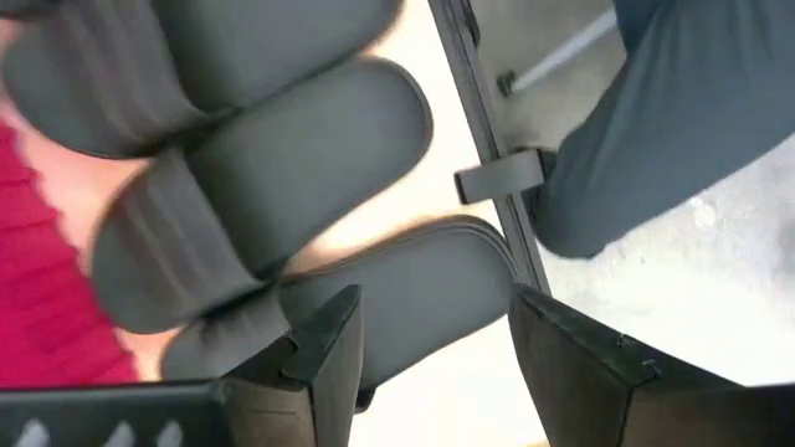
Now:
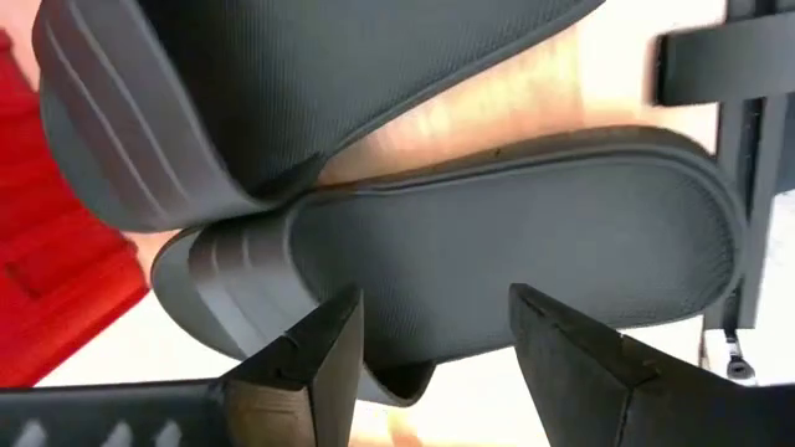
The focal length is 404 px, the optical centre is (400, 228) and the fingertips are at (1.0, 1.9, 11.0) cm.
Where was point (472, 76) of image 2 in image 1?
[365, 201]
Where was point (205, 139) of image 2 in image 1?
[229, 248]
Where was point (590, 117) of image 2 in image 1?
[434, 214]
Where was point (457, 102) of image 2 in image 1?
[357, 218]
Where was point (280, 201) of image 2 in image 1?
[267, 283]
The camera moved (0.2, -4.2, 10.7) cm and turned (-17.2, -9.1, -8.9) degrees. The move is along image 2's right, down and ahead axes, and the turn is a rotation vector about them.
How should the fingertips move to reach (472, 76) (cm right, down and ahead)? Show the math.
In image 1: (365, 201)
Lens distortion: small
Without the rotation = (365, 201) rotated by (17.2, 9.1, 8.9) degrees = (444, 73)
Parallax in x = 444 - 472 = -28 px
Pixels from centre = 444 - 400 = 44 px
Depth = (focal length × move right - pixels from centre × move ahead) / parallax = (404 × 0.2 - 44 × 10.7) / (-28) = (80.8 - 470.8) / (-28) = -390 / (-28) = 13.9 cm
Right of the camera = (x - centre x) × depth / focal length = (472 - 400) × 13.9 / 404 = 2.5 cm
Down from the camera = (y - centre y) × depth / focal length = (76 - 228) × 13.9 / 404 = -5.2 cm
Offset = (right, down, depth) - fingertips = (2.5, -5.2, 13.9) - (1.0, 1.9, 11.0) = (1.5, -7.1, 2.9) cm
Would the fingertips close on that exact spot? no
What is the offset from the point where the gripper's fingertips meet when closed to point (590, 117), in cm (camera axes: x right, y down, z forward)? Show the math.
In image 1: (434, 214)
Lens distortion: small
Without the rotation = (434, 214) rotated by (17.2, 9.1, 8.9) degrees = (516, 97)
Parallax in x = 516 - 590 = -74 px
Pixels from centre = 516 - 400 = 116 px
Depth = (focal length × move right - pixels from centre × move ahead) / parallax = (404 × 0.2 - 116 × 10.7) / (-74) = (80.8 - 1241.2) / (-74) = -1160.4 / (-74) = 15.7 cm
Right of the camera = (x - centre x) × depth / focal length = (590 - 400) × 15.7 / 404 = 7.4 cm
Down from the camera = (y - centre y) × depth / focal length = (117 - 228) × 15.7 / 404 = -4.3 cm
Offset = (right, down, depth) - fingertips = (7.4, -4.3, 15.7) - (1.0, 1.9, 11.0) = (6.4, -6.2, 4.7) cm
Would the fingertips close on that exact spot? no
